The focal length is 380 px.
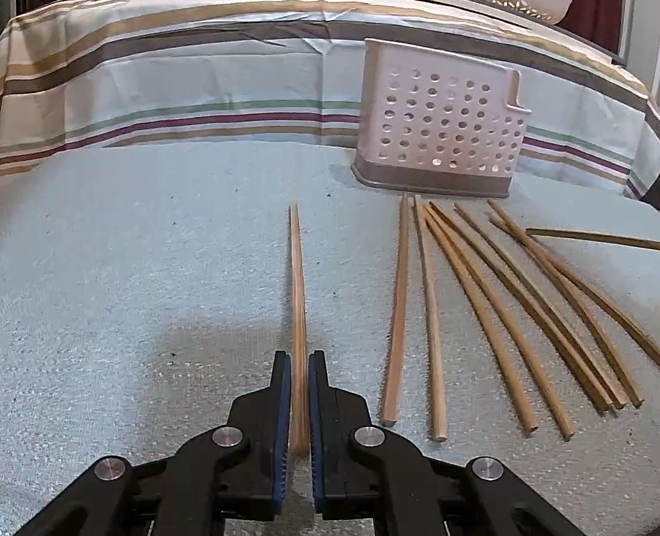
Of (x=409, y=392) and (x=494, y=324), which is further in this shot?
(x=494, y=324)

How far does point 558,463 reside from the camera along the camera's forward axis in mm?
139

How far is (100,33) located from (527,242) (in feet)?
2.056

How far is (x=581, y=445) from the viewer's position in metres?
0.147

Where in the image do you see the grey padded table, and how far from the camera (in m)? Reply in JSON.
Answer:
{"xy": [54, 304], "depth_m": 0.185}

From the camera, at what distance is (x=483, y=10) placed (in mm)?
489

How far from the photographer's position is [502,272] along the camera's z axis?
25.8 centimetres

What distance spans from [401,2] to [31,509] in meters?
0.648

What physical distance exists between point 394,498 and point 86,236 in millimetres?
283

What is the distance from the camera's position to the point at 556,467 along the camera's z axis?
13.8 centimetres

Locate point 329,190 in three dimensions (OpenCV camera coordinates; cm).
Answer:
(0.0, -7.1, 34.2)

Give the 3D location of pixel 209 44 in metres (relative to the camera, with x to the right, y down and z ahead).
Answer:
(-0.165, -0.320, 0.450)

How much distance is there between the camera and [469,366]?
0.188m

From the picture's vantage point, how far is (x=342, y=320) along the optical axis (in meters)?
0.207

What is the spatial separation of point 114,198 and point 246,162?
14.3cm

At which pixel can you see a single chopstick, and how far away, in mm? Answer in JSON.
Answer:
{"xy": [297, 291], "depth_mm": 216}

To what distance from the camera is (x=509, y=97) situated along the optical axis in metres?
0.324

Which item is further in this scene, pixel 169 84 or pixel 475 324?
pixel 169 84

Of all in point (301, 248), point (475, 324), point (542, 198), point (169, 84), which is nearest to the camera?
point (475, 324)
